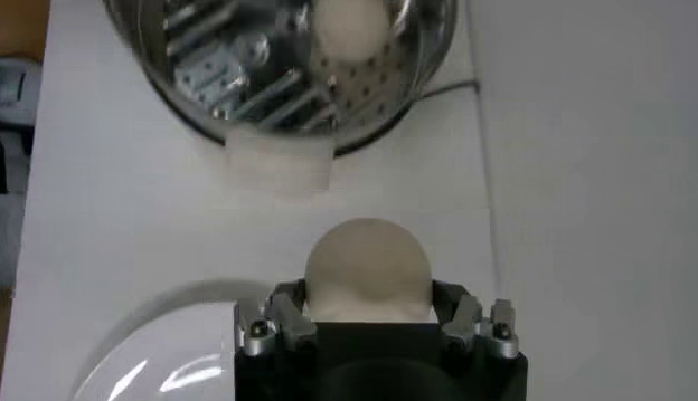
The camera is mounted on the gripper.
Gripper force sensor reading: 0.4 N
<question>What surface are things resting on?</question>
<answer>They are on a plain white tabletop.</answer>
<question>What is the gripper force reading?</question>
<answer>0.4 N</answer>
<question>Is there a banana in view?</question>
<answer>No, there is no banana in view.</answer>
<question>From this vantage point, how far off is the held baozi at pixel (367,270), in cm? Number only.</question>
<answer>21.5</answer>
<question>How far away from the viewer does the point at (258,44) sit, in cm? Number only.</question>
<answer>37.5</answer>
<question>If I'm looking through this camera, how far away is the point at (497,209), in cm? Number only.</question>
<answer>51.9</answer>
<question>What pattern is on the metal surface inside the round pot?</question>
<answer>It has small round holes and long raised bars or slots.</answer>
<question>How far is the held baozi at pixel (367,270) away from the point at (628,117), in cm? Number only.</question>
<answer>28.3</answer>
